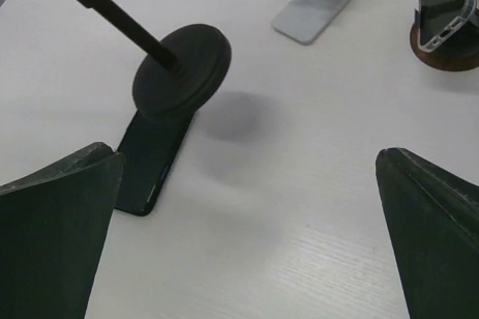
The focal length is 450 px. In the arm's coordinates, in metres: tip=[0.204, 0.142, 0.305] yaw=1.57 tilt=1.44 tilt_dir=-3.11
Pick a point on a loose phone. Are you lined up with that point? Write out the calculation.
Loose phone: at (153, 163)
Where the gripper would land if lowered straight down: (343, 292)
Gap right in the picture ≈ -0.202 m
Gap up in the picture ≈ 0.145 m
Picture right, in the arm's axes = (cos(yaw), sin(yaw)) = (cos(1.57), sin(1.57)) = (0.001, 1.000)
Picture up, in the arm's axes = (-sin(yaw), cos(yaw)) = (-1.000, 0.001)
Move = gap right * picture right + gap up * picture up = -0.202 * (0.001, 1.000) + 0.145 * (-1.000, 0.001) = (-0.145, -0.202) m
Target = tip + move = (0.204, 0.142) + (-0.145, -0.202) = (0.059, -0.060) m
Distance to move = sqrt((-0.145)^2 + (-0.202)^2) = 0.249 m
Lined up (within 0.02 m)? 0.249 >= 0.02, so no
